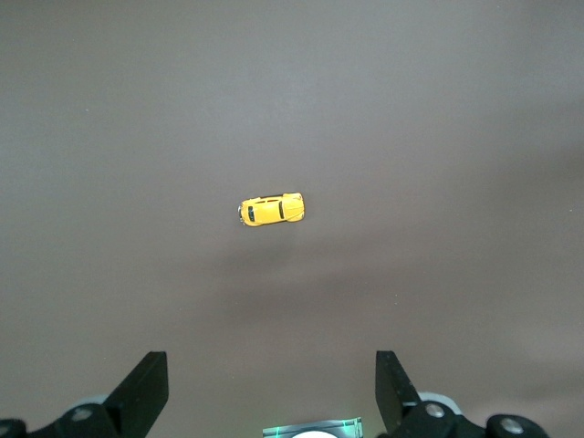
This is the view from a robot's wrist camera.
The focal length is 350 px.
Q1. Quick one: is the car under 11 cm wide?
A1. yes

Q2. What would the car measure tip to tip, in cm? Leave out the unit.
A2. 10.6

